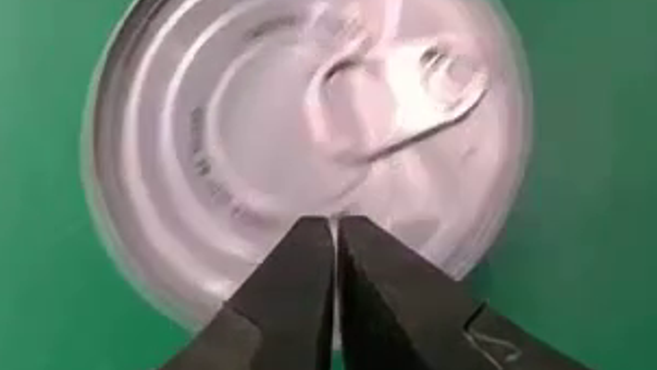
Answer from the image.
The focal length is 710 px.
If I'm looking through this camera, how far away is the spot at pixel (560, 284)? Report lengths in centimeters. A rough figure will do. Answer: approximately 18cm
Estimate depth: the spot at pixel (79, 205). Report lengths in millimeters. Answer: approximately 207mm
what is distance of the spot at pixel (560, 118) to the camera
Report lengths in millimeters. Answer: approximately 186mm
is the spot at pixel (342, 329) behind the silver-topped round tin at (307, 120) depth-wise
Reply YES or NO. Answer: NO
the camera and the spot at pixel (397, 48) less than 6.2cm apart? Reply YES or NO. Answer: NO
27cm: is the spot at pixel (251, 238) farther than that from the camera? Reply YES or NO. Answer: NO
